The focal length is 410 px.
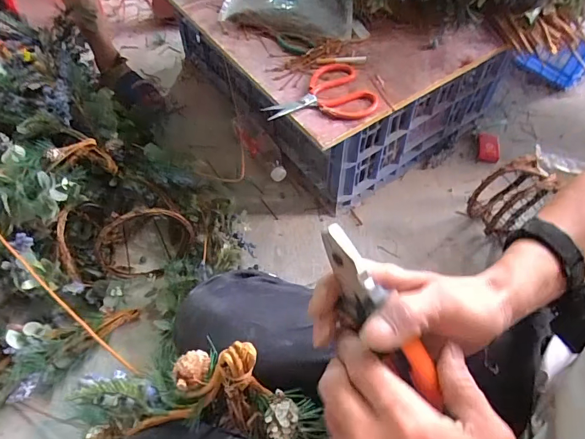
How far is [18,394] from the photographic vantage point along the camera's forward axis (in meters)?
0.784

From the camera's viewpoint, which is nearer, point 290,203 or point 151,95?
point 290,203

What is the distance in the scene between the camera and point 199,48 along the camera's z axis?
129.0cm

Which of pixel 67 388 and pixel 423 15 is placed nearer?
pixel 423 15

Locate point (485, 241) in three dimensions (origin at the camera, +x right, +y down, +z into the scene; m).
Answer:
(0.494, 0.057, 1.020)

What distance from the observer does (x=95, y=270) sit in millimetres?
971

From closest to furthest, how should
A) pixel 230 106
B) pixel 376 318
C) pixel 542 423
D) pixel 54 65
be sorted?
pixel 376 318, pixel 542 423, pixel 54 65, pixel 230 106

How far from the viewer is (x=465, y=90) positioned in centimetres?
110.6

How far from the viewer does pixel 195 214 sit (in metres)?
1.003

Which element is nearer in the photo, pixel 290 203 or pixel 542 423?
pixel 542 423

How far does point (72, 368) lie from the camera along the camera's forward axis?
0.878m

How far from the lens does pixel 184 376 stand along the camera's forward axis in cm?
31.8

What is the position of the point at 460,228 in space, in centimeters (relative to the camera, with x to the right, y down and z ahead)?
(44.3, 2.4, 105.7)

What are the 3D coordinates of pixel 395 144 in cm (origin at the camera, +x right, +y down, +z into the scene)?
(26.5, -19.2, 103.9)

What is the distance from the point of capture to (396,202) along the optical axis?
3.697 feet

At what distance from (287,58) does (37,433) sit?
0.853 meters

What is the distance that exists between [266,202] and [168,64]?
639mm

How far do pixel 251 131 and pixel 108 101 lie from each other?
1.199ft

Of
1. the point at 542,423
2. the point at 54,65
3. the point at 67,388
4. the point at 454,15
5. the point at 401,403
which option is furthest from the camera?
the point at 54,65

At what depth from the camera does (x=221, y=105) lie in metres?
1.296

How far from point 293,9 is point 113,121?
516 mm

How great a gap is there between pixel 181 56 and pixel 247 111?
38.3 centimetres

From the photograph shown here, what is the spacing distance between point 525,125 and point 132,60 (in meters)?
1.286
